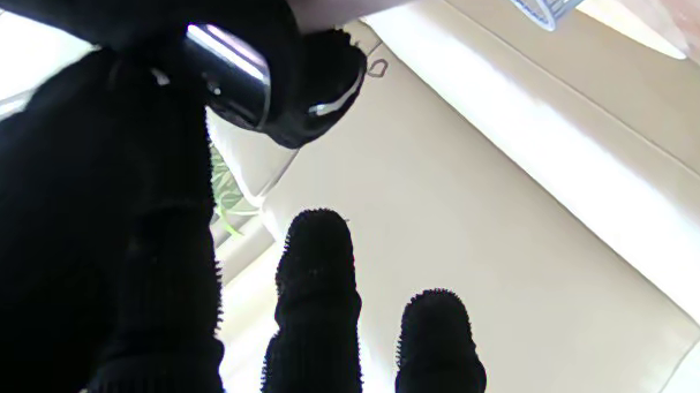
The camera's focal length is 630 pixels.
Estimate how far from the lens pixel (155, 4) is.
9.2 centimeters
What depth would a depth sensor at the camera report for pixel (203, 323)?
11.1 centimeters
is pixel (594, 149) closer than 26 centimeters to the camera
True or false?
False
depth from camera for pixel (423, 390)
14.3 centimeters
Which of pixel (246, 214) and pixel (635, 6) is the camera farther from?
Pixel (246, 214)
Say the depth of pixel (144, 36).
9.4 centimeters
